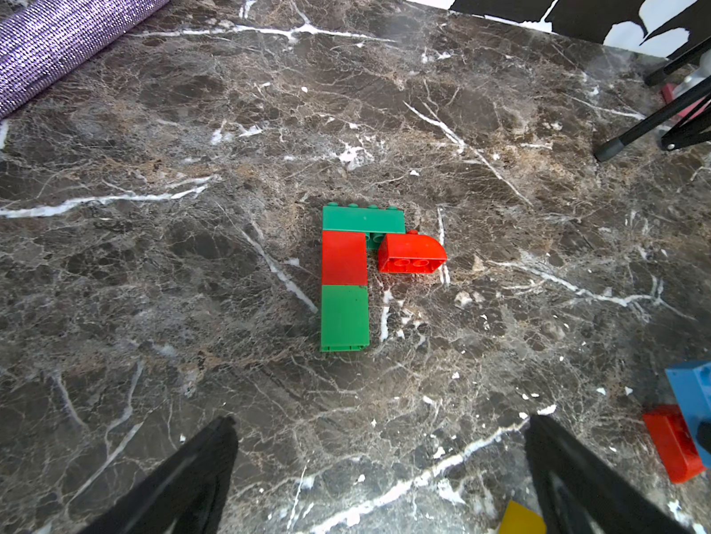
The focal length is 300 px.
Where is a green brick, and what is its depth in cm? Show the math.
Position in the image: (344, 299)
Edge pixels: (321, 318), (369, 318)
Span in pixels = 369 - 321 = 48 px
Real span ~ 3.2 cm
Depth = focal length * real span / span in pixels = 300 * 3.2 / 48 = 20.0 cm
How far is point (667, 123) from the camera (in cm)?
41.7
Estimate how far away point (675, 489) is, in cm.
23.8
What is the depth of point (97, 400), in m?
0.181
